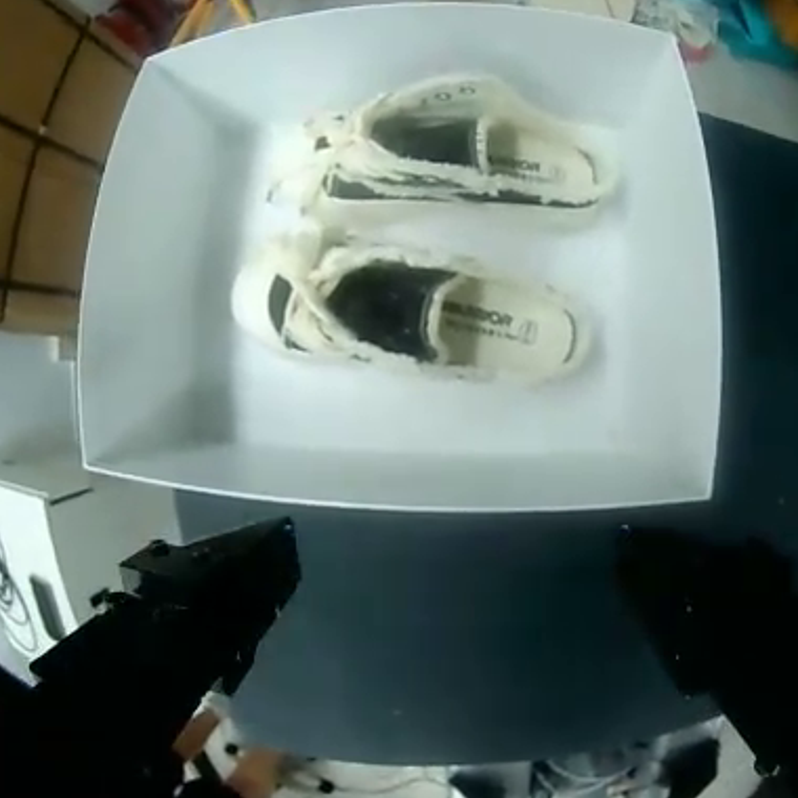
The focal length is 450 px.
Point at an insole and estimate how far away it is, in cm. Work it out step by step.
Position in the image: (509, 330)
Edges: (499, 373), (515, 288)
Size in pixels = √((515 − 499)² + (373 − 288)²) = 86 px
Physical size ≈ 6.3 cm
Distance from the camera = focal length × physical size / size in pixels = 450 × 6.3 / 86 = 33.0 cm
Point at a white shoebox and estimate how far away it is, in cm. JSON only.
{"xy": [192, 404], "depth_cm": 34.0}
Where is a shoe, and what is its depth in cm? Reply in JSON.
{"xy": [318, 295], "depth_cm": 27.1}
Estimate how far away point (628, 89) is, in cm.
27.5
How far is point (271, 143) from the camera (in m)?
0.343
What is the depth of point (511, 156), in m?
0.318
